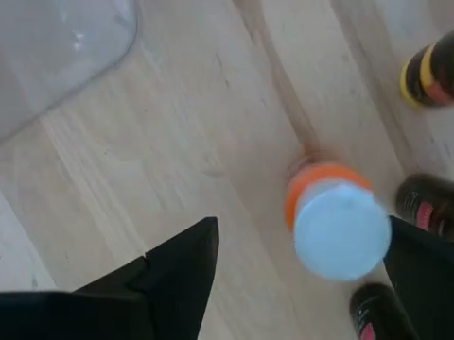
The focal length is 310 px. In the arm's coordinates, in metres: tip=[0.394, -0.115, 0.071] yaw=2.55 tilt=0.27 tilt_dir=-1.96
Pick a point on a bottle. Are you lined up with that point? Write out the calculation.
Bottle: pixel (338, 220)
Going straight down, the gripper lands at: (296, 226)
Offset right in the picture ≈ 0.011 m
Offset up in the picture ≈ 0.007 m
Picture right, in the arm's axes = (cos(yaw), sin(yaw)) = (cos(2.55), sin(2.55)) = (-0.830, 0.558)
Picture up, in the arm's axes = (-sin(yaw), cos(yaw)) = (-0.558, -0.830)
Move = offset right × picture right + offset up × picture up = 0.011 × (-0.830, 0.558) + 0.007 × (-0.558, -0.830) = (-0.013, 0.000) m
Goal = tip + move = (0.394, -0.115) + (-0.013, 0.000) = (0.381, -0.115) m
Length of the move = √((-0.013)² + 0.000²) = 0.013 m
Lined up (within 0.02 m)? 0.013 < 0.02, so yes
